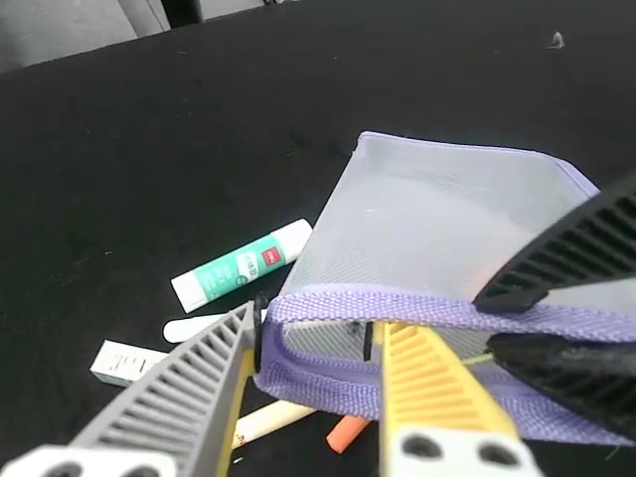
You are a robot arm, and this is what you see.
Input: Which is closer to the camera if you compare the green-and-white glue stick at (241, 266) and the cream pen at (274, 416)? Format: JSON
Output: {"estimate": "cream pen"}
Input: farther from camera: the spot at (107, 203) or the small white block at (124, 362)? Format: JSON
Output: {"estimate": "spot at (107, 203)"}
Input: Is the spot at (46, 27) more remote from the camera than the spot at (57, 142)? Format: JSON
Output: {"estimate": true}
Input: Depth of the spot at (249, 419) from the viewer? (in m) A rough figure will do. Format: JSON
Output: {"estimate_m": 0.21}
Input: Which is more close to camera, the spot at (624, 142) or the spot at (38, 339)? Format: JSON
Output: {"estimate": "spot at (38, 339)"}
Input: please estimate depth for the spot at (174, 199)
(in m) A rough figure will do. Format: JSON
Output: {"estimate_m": 0.32}
